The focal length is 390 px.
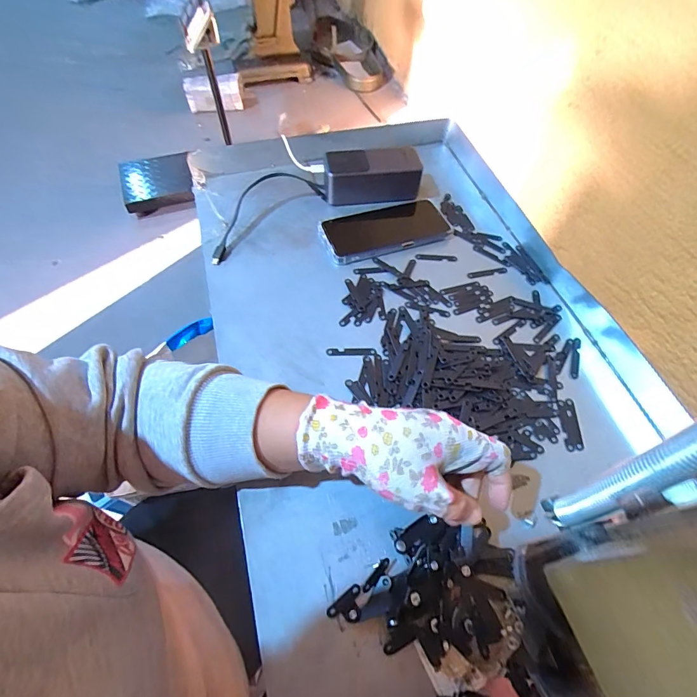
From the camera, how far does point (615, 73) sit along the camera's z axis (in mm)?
1063

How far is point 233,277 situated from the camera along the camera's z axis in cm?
46.7

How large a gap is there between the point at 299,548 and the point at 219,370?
0.158m

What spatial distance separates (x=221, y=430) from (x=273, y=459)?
0.145 feet

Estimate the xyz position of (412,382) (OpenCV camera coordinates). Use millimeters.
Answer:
(64, 34, 385)

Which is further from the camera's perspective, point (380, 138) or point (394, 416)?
point (380, 138)

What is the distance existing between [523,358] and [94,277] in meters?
1.791

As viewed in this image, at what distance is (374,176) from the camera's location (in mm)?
517

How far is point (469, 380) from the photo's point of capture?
38.8 cm

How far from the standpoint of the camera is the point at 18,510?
211 millimetres

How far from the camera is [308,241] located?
0.503 m

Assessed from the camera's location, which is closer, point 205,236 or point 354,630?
point 354,630

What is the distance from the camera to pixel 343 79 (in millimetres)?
2328

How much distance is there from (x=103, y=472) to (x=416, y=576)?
249mm

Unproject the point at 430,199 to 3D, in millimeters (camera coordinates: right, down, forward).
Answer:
(117, -212, 550)

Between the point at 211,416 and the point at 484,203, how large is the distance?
0.473 m

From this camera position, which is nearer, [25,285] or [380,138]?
[380,138]

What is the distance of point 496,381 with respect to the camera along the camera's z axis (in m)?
0.390

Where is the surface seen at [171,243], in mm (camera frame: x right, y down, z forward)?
(-755, -449, 1657)

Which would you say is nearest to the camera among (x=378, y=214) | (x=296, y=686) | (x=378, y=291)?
(x=296, y=686)

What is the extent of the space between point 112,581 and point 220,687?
0.606 ft

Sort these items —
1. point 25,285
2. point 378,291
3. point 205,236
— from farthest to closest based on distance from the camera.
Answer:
1. point 25,285
2. point 205,236
3. point 378,291

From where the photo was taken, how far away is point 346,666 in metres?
0.274
